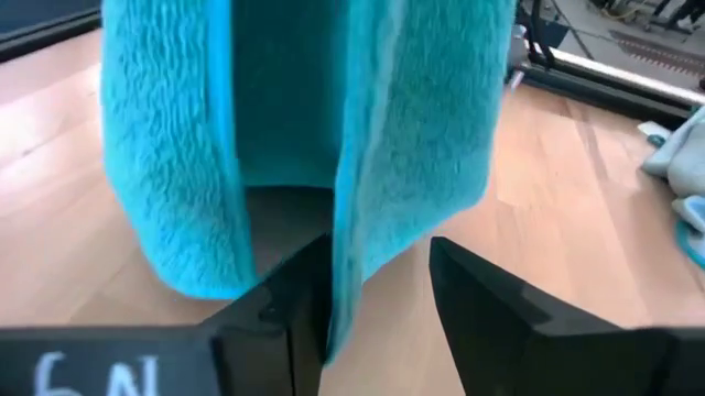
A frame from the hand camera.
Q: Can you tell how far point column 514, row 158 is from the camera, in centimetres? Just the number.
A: 30.6
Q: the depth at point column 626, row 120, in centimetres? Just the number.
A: 41.8
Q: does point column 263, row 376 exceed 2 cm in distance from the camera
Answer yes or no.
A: yes
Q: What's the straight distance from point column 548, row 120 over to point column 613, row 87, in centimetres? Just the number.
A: 14.8
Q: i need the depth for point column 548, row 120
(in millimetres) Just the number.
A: 375
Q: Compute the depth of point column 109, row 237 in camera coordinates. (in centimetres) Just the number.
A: 17.7
